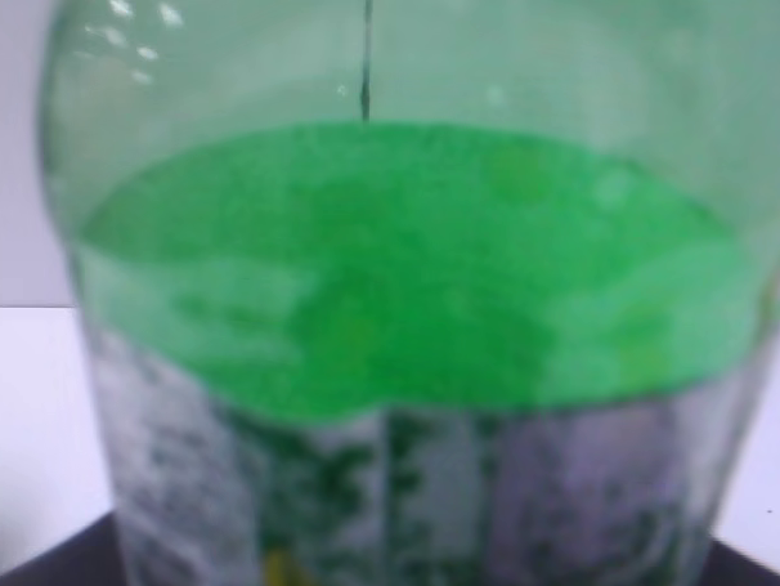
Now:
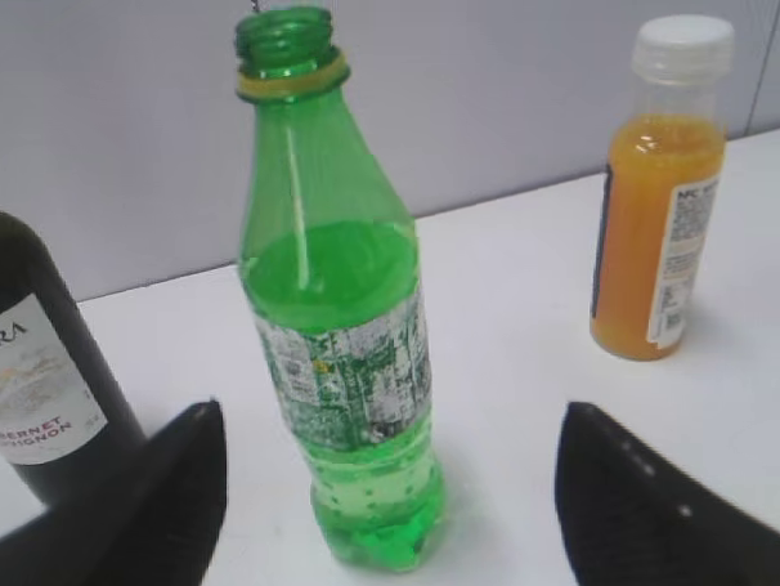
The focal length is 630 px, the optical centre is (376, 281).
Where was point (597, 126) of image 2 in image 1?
out of view
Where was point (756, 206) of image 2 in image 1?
out of view
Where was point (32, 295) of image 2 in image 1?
out of view
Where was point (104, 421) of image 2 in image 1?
out of view
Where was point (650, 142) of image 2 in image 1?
out of view
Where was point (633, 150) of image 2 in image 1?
out of view
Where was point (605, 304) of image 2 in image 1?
out of view
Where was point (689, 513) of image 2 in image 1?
on the gripper
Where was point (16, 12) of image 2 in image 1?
out of view
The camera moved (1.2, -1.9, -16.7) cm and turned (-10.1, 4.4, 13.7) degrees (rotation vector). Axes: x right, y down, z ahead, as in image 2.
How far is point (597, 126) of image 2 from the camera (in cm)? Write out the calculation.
In image 1: out of view, so can't triangulate
Estimated depth ≈ 53.6 cm
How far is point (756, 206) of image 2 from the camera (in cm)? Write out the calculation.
In image 1: out of view, so can't triangulate
Estimated depth ≈ 51.8 cm
